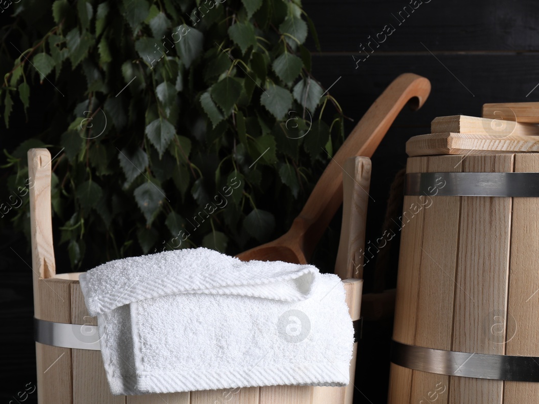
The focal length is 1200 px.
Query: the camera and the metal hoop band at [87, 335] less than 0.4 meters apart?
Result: nope
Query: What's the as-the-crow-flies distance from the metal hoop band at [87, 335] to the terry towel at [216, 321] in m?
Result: 0.110 meters
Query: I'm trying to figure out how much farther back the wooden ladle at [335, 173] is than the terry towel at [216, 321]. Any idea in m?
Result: 0.196 meters
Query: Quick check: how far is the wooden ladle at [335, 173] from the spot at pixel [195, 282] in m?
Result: 0.244 meters
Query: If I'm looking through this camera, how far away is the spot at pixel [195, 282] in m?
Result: 0.943 meters
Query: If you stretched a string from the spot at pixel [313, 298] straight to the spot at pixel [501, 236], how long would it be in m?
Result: 0.160 meters
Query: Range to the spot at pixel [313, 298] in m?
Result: 0.973 meters
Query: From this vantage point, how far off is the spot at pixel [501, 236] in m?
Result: 0.975 meters
